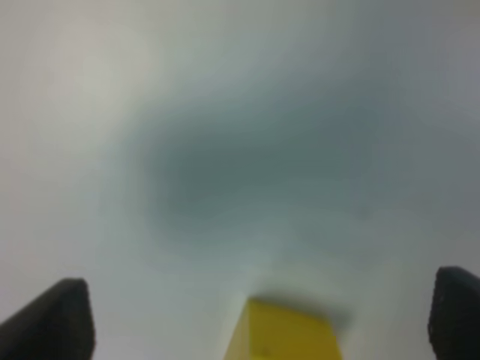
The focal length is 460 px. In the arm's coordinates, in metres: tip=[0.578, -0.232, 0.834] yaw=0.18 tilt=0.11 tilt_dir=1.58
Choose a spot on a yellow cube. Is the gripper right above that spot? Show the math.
Yellow cube: at (285, 334)
Going straight down, the gripper lands at: (239, 205)
Offset right in the picture ≈ 0.020 m
Offset up in the picture ≈ -0.057 m
Picture right, in the arm's axes = (cos(yaw), sin(yaw)) = (cos(0.18), sin(0.18)) = (0.984, 0.179)
Picture up, in the arm's axes = (-sin(yaw), cos(yaw)) = (-0.179, 0.984)
Move = offset right · picture right + offset up · picture up = 0.020 · (0.984, 0.179) + (-0.057) · (-0.179, 0.984) = (0.030, -0.053) m
Target = tip + move = (0.578, -0.232) + (0.030, -0.053) = (0.608, -0.285) m
Distance to move = √(0.030² + (-0.053)²) = 0.061 m
Lined up (within 0.02 m)? 0.061 ≥ 0.02, so no
